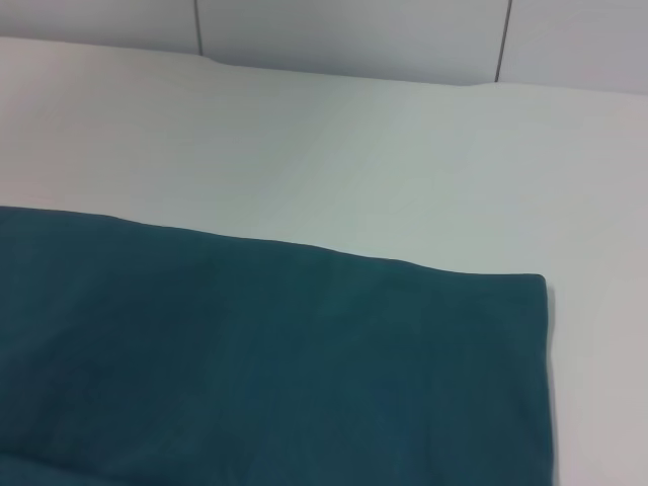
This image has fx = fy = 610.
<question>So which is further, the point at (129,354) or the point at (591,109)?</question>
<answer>Of the point at (129,354) and the point at (591,109), the one sitting further away is the point at (591,109).</answer>
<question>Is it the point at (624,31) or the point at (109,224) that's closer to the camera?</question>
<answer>Between the point at (624,31) and the point at (109,224), the one more in the foreground is the point at (109,224).</answer>
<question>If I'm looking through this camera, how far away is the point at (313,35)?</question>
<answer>The point at (313,35) lies at roughly 0.791m from the camera.</answer>
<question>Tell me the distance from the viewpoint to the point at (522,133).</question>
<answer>The point at (522,133) is at a depth of 0.658m.</answer>
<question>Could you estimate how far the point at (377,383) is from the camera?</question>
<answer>Relative to the camera, the point at (377,383) sits at a depth of 0.371m.</answer>
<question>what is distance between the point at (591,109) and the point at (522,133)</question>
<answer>A straight line from the point at (591,109) to the point at (522,133) would be 0.114m long.</answer>
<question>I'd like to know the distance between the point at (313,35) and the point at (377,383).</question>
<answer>The point at (313,35) and the point at (377,383) are 0.550m apart.</answer>
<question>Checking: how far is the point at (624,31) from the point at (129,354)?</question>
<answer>The distance separating the point at (624,31) and the point at (129,354) is roughly 0.630m.</answer>
